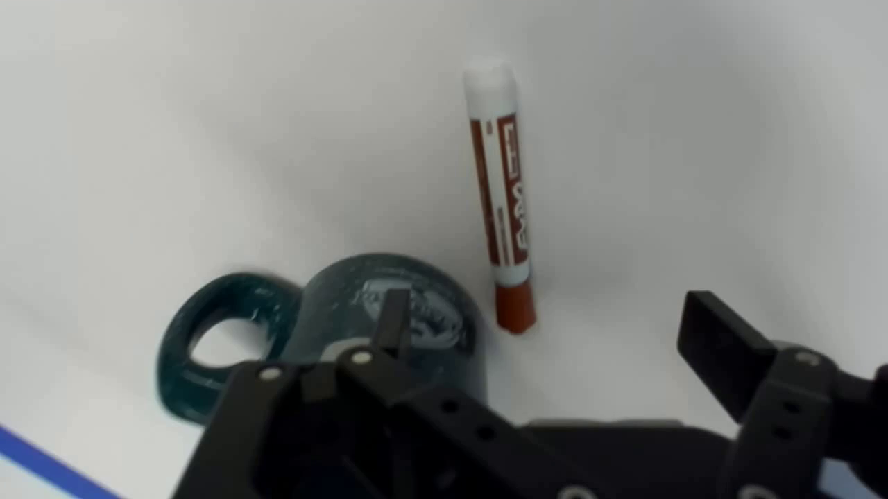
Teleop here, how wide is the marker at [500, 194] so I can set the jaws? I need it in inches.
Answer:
The physical width of the marker at [500, 194] comes out to 0.8 inches.
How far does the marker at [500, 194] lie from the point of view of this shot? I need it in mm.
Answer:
The estimated depth of the marker at [500, 194] from the camera is 219 millimetres.
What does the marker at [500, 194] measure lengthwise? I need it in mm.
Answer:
Physically, the marker at [500, 194] is about 125 millimetres in length.
